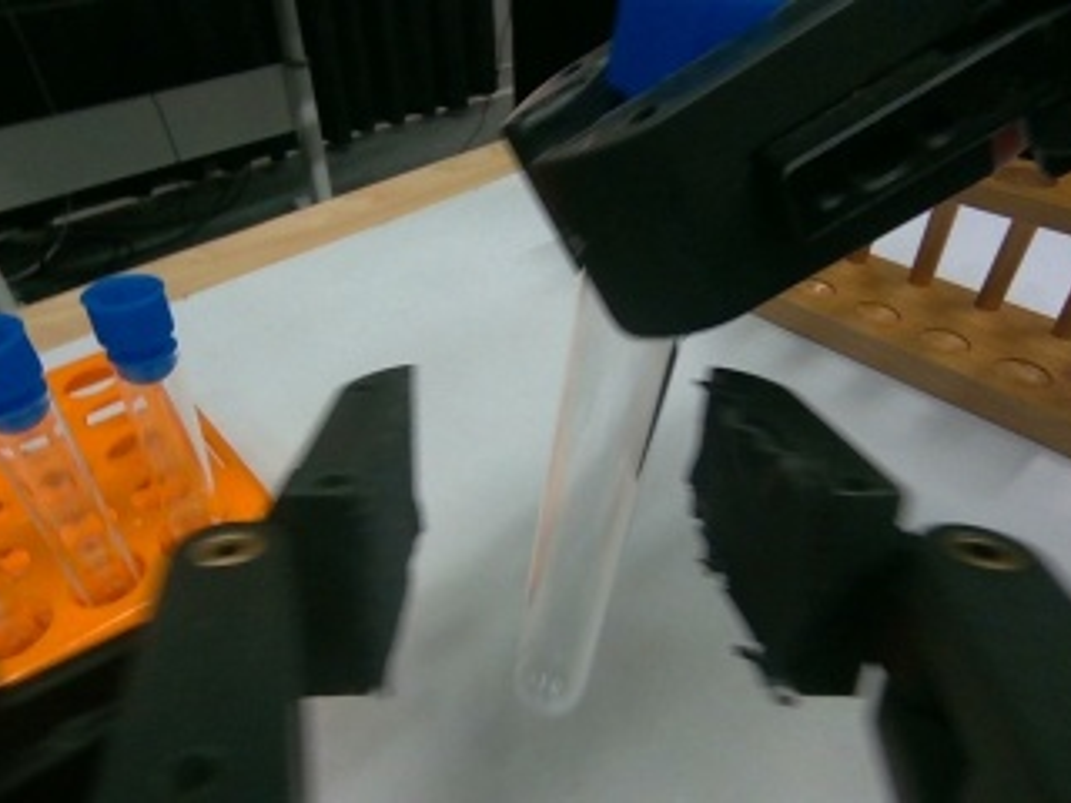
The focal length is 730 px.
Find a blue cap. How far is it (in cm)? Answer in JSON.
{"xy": [125, 299], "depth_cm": 14.7}
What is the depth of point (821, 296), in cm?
33.2
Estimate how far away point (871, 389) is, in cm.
30.0
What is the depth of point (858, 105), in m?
0.07
